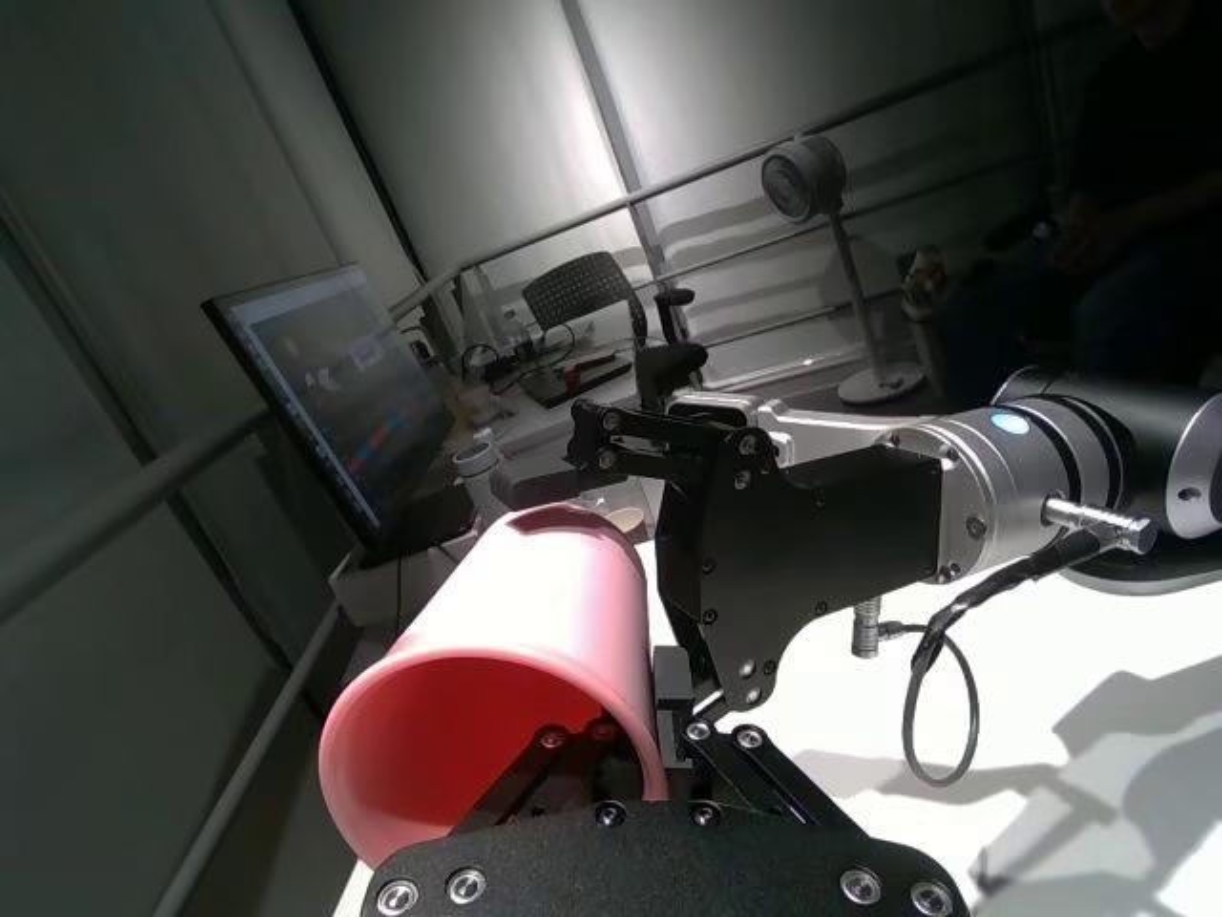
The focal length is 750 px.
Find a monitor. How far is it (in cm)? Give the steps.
Pixel: (346, 409)
Opposite edges: (278, 283), (416, 487)
Size in the image = sqrt((416 - 278)^2 + (487 - 283)^2) = 246 px
Physical size: about 36.4 cm
Depth = focal length * physical size / size in the image = 750 * 36.4 / 246 = 111.0 cm
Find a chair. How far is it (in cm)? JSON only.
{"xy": [583, 295], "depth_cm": 281.8}
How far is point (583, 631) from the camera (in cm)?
14.6
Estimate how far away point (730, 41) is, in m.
2.822
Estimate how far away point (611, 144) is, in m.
3.048
